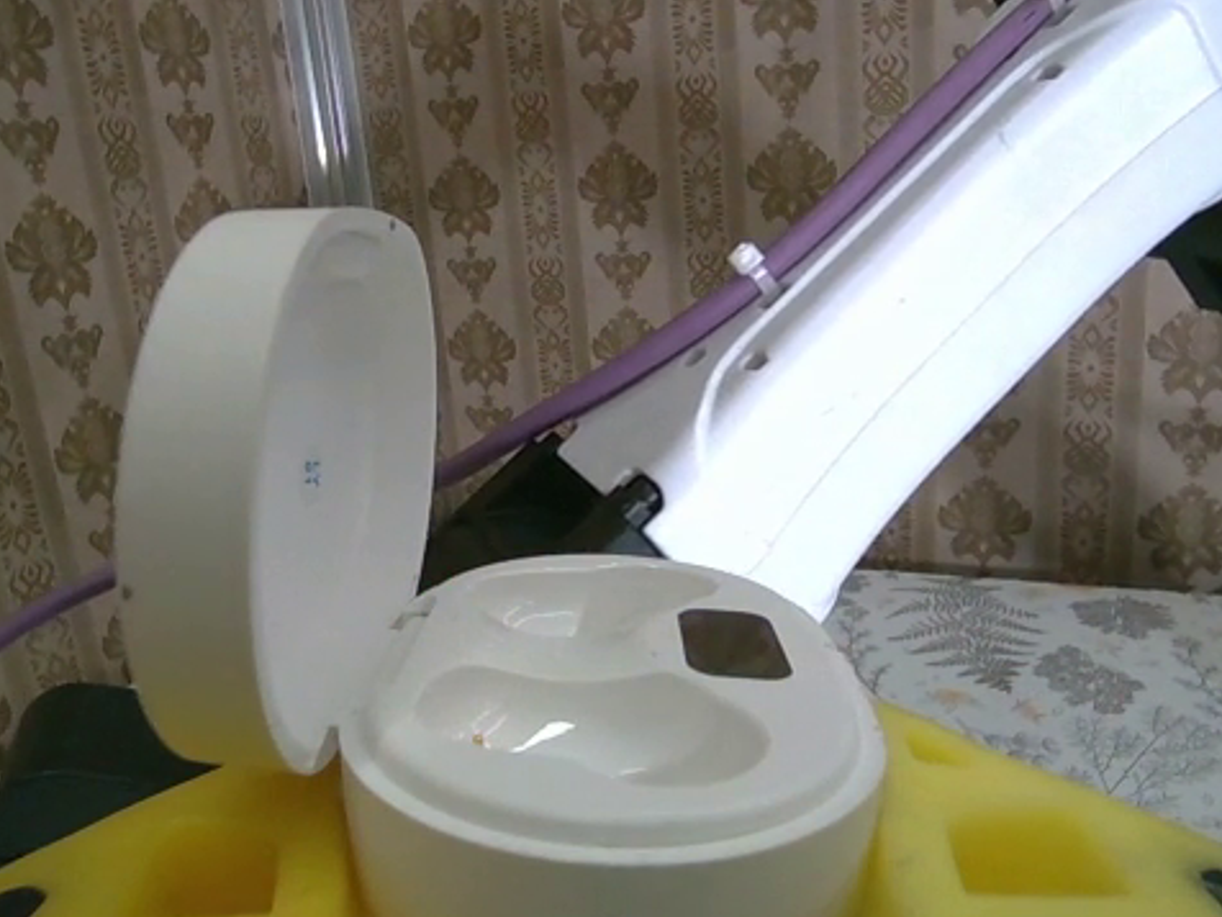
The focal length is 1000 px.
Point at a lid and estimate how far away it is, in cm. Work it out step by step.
Pixel: (273, 646)
Edge pixels: (246, 764), (301, 211)
Size in the image = √((301 - 246)² + (764 - 211)²) = 556 px
Physical size ≈ 3.6 cm
Depth = focal length × physical size / size in the image = 1000 × 3.6 / 556 = 6.5 cm
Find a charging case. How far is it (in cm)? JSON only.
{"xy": [609, 759], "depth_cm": 6.7}
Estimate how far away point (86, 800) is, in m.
0.179
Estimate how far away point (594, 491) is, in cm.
21.2
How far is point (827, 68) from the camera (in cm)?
73.2
